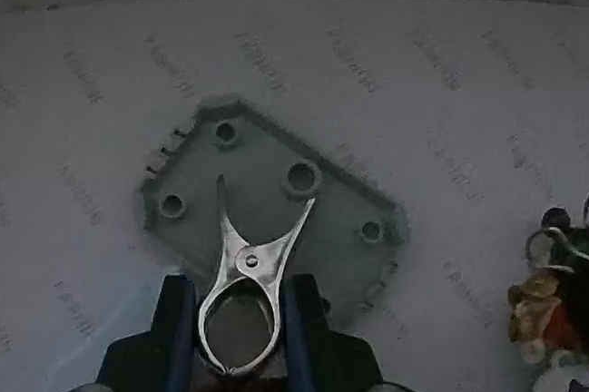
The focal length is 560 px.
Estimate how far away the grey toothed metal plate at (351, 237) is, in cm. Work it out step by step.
Physical span ≈ 6.9 cm
Edges: (161, 153), (377, 297)
Span in pixels = √((377 − 161)² + (297 − 153)²) = 260 px
Distance = focal length × physical span / span in pixels = 560 × 6.9 / 260 = 14.9 cm
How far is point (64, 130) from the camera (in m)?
0.153
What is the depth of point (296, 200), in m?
0.144
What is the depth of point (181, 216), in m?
0.142
